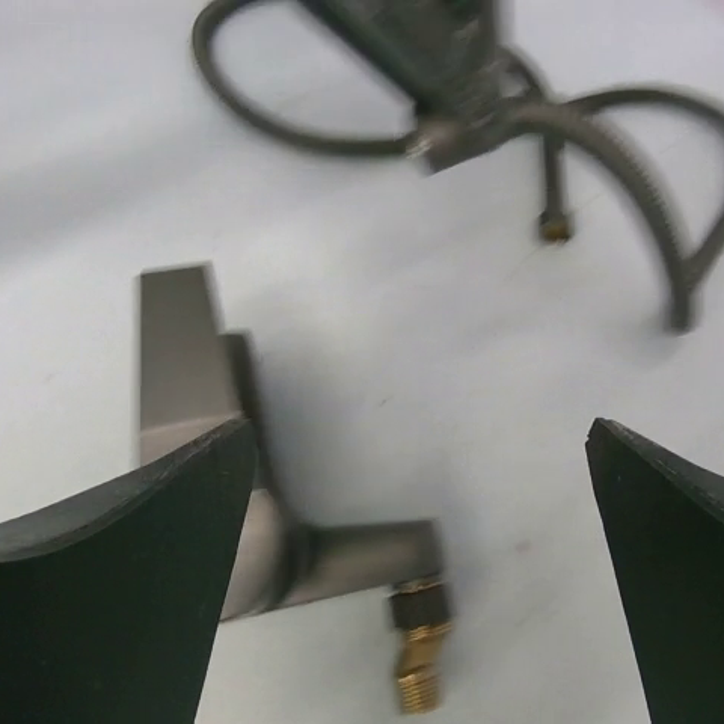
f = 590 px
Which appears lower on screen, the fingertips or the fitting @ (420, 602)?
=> the fitting @ (420, 602)
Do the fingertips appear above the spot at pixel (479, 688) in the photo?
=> yes
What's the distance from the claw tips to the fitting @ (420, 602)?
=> 13.2 cm
